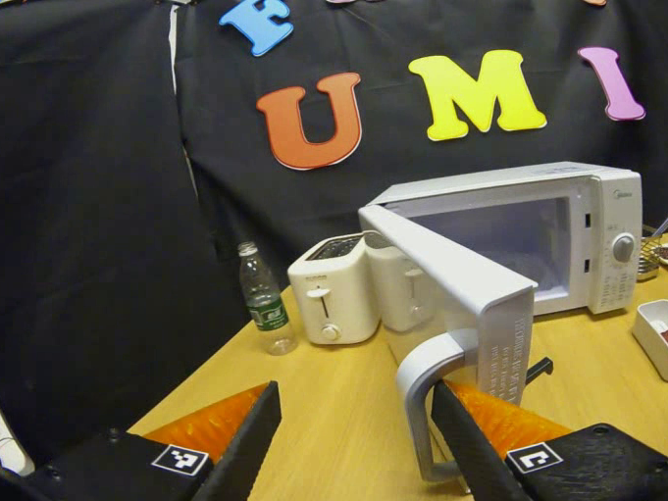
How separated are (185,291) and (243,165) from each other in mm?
438

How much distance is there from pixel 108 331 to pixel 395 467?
75.1cm

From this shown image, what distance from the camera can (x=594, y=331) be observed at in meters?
0.32

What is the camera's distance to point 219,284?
90.8cm

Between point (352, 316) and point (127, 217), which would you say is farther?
point (127, 217)

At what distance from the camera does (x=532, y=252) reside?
474 millimetres

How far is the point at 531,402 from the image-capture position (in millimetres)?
256

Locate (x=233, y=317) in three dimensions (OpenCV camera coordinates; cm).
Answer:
(-32.0, 23.9, 94.0)

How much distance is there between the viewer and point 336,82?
2.412 feet

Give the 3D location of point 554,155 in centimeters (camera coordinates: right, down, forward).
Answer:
(58.6, -29.2, 65.3)

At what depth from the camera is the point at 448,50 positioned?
2.119ft

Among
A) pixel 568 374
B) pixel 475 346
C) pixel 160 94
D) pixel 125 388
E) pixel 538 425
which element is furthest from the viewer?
pixel 160 94

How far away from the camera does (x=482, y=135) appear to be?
27.45 inches

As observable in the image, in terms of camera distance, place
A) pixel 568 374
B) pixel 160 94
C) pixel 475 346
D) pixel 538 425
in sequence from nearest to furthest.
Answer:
1. pixel 538 425
2. pixel 475 346
3. pixel 568 374
4. pixel 160 94

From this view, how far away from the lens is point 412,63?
0.68 metres

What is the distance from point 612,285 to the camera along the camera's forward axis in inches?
12.17

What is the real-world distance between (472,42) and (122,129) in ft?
3.27

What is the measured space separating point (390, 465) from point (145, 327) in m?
0.74

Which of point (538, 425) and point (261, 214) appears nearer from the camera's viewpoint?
point (538, 425)

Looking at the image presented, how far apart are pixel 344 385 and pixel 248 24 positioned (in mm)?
1113

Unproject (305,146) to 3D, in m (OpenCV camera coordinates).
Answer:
(-0.080, -0.315, 0.796)

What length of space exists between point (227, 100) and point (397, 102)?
1.632 ft
